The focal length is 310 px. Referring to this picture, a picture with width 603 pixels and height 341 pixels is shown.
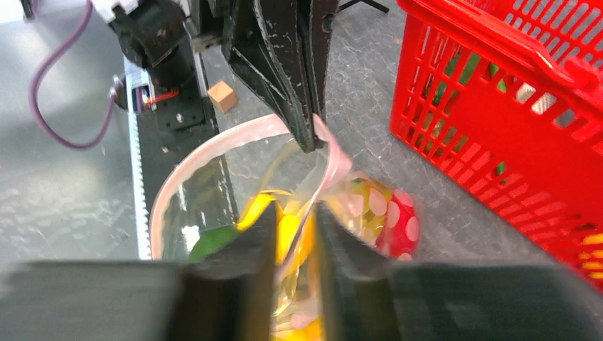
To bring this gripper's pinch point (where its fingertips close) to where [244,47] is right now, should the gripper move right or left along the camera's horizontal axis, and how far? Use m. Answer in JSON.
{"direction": "left", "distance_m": 0.032}

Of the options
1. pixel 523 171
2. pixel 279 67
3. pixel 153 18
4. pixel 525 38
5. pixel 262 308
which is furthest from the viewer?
pixel 153 18

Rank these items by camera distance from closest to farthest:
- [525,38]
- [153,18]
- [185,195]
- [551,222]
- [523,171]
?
[525,38], [523,171], [551,222], [153,18], [185,195]

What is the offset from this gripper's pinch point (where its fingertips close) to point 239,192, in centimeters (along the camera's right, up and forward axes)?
(-8.1, -1.2, 27.5)

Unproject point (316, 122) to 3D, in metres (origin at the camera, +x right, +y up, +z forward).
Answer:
(0.010, 0.030, 0.187)

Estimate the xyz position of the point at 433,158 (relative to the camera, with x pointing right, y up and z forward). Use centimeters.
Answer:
(17.8, 1.7, 40.9)

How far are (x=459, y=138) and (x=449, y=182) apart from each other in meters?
0.096

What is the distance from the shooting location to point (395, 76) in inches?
19.42

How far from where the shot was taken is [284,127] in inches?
8.51

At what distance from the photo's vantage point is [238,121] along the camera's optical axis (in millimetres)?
471

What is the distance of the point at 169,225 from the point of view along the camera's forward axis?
40.5 centimetres

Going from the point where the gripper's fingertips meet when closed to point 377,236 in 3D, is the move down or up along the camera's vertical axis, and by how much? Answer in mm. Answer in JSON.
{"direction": "down", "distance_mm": 40}

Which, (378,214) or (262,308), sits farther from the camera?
(378,214)

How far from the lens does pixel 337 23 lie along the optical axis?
54.7 centimetres

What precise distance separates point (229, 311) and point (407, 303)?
0.032 meters

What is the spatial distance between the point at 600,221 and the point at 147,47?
507 millimetres

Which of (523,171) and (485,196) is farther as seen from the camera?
(485,196)

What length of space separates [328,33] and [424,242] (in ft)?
1.020

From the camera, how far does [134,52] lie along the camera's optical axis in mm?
387

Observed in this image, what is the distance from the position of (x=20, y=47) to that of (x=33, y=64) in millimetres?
56

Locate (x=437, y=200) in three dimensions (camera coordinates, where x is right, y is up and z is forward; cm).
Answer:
(18.3, -3.9, 40.7)

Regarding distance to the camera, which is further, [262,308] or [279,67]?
[279,67]

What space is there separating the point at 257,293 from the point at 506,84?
297 mm

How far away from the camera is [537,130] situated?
0.248 metres

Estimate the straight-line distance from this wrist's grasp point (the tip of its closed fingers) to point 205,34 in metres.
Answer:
0.120

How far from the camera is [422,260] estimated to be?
37.8 centimetres

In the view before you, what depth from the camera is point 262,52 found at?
183 millimetres
